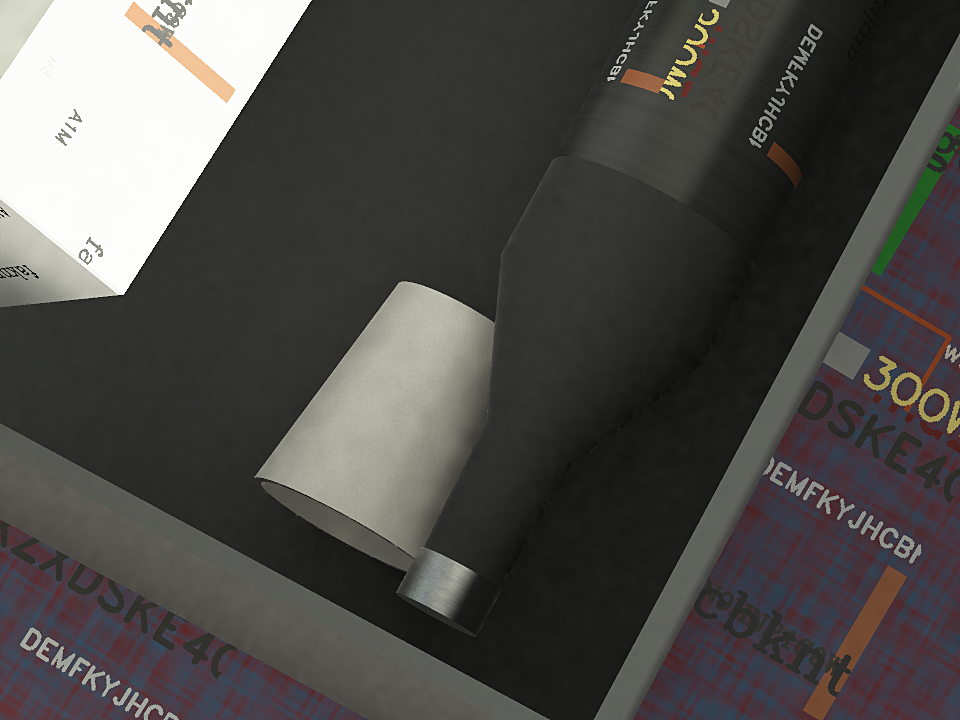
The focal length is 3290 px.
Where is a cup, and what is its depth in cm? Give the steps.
Location: (389, 427)
Endpoints: (329, 376), (464, 462)
Size in pixels = √((464 - 329)² + (462 - 376)²) = 160 px
Physical size ≈ 5.4 cm
Distance = focal length × physical size / size in pixels = 3290 × 5.4 / 160 = 111.0 cm
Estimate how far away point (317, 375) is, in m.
1.15
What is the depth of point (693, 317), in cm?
106.1
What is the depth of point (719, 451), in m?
1.14
